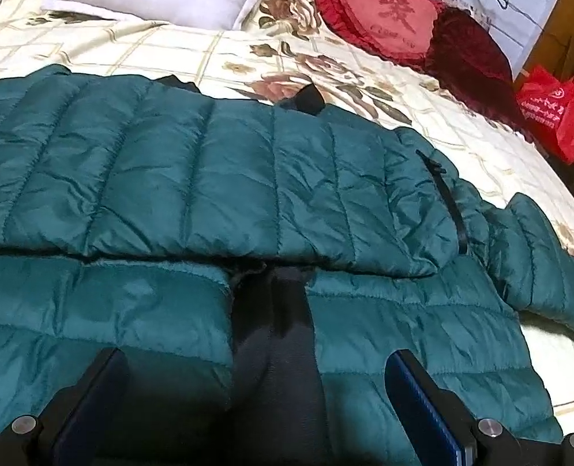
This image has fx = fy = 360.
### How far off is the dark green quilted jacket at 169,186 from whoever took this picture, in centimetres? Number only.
18.3

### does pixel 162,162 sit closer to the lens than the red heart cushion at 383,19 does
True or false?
true

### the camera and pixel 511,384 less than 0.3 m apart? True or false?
true

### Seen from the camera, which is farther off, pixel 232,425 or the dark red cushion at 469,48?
dark red cushion at 469,48

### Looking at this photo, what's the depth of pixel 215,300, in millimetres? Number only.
175

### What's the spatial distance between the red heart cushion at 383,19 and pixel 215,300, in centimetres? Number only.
99.2

